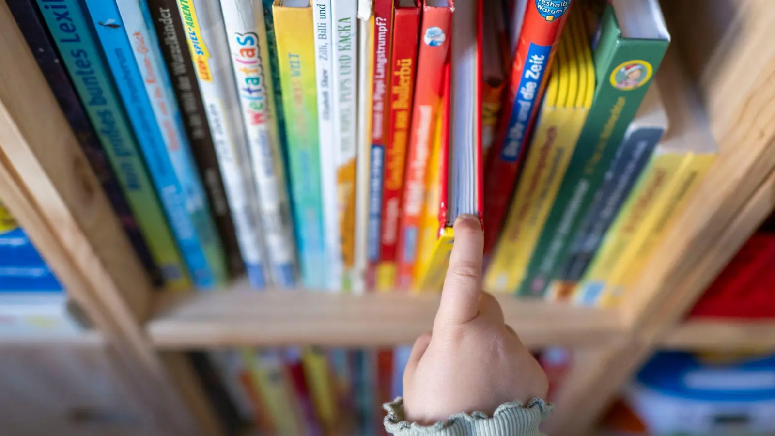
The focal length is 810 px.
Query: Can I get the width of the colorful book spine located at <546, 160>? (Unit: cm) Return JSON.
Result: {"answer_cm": 2.7}
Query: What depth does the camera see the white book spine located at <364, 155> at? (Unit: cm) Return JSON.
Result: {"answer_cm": 52.2}
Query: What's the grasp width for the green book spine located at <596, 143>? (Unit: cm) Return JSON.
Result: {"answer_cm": 2.3}
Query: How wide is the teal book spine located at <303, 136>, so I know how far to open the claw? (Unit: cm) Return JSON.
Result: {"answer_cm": 1.8}
